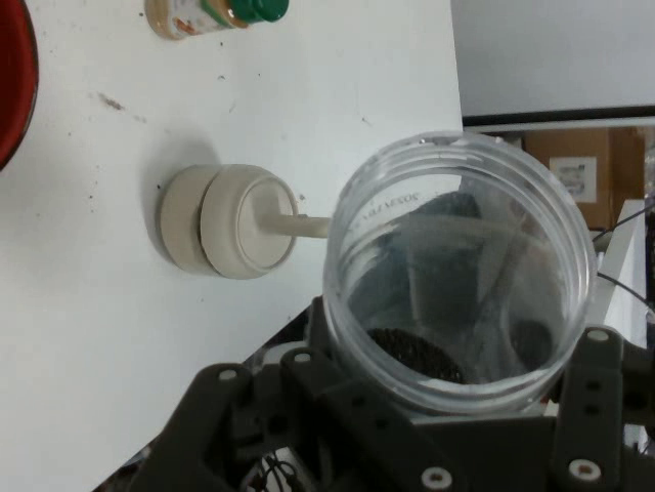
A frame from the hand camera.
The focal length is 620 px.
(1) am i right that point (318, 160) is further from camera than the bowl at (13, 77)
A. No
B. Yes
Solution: B
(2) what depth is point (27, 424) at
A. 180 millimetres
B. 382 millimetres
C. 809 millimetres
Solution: B
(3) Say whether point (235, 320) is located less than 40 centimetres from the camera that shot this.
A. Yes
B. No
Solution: B
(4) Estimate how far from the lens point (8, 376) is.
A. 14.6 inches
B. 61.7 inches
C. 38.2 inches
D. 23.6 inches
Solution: A
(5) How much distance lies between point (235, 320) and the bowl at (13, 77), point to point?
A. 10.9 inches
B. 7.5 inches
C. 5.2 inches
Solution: A
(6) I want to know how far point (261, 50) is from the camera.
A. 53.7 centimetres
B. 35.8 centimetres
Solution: A
